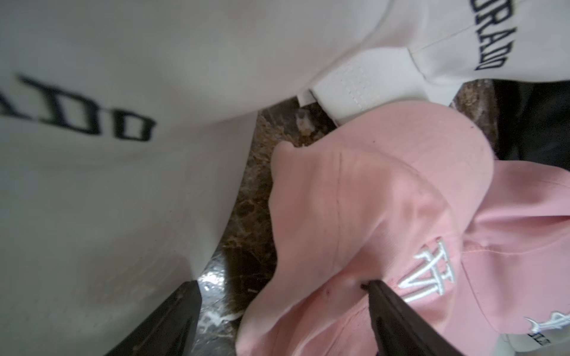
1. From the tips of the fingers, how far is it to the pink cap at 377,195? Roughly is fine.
6 centimetres
